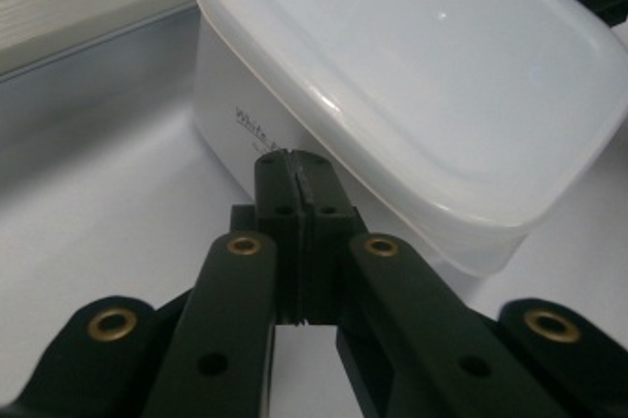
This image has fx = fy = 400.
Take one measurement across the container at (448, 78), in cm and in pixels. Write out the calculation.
Physical span ≈ 13.3 cm
Edge pixels: (196, 123), (619, 123)
Span in the image = 619 - 196 = 423 px
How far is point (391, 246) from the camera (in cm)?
7.8
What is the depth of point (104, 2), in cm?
15.5
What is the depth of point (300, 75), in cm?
9.8
